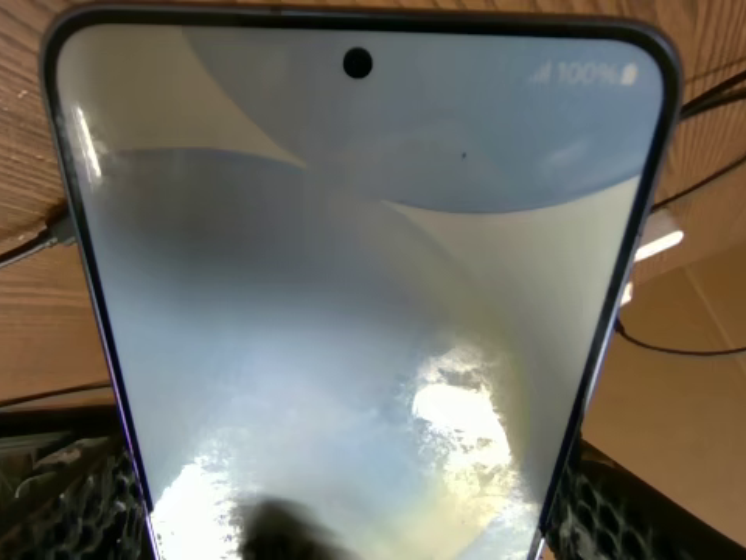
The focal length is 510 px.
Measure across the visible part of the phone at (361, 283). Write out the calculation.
Physical size ~ 7.5 cm
Edge pixels: (89, 283), (623, 283)
Size in the image = 623 - 89 = 534 px
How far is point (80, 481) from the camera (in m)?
0.071
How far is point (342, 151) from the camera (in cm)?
6.2
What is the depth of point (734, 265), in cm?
75.3
